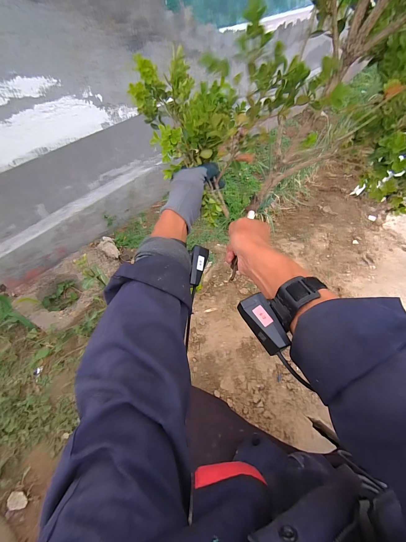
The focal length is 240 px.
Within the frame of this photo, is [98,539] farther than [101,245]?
No

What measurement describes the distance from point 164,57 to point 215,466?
1.330 m

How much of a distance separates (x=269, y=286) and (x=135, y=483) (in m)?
0.237

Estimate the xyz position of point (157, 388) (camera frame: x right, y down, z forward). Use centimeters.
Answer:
(-4.6, 12.0, 24.7)

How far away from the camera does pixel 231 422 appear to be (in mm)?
542

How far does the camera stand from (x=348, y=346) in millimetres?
208

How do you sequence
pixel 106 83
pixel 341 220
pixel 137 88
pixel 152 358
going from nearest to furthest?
pixel 152 358, pixel 137 88, pixel 106 83, pixel 341 220

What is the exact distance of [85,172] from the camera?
1.008 m

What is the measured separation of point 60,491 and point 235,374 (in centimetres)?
70.3

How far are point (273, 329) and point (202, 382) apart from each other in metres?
0.592

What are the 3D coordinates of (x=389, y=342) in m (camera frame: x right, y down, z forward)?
(0.150, 0.058, 0.196)

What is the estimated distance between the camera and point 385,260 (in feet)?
3.860

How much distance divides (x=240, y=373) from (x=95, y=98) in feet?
3.687

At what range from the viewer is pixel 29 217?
36.51 inches

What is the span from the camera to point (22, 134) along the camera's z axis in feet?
2.590

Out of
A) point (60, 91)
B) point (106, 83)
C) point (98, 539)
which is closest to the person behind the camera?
point (98, 539)

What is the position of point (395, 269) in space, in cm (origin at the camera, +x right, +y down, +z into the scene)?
(90.6, -0.5, 114.2)

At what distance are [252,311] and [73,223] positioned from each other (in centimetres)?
96.7

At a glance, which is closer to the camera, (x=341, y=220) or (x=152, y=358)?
(x=152, y=358)

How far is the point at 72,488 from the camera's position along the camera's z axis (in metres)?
0.197

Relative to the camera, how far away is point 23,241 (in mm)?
890

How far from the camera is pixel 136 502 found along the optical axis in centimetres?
18.2

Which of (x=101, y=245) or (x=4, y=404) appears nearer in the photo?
(x=4, y=404)
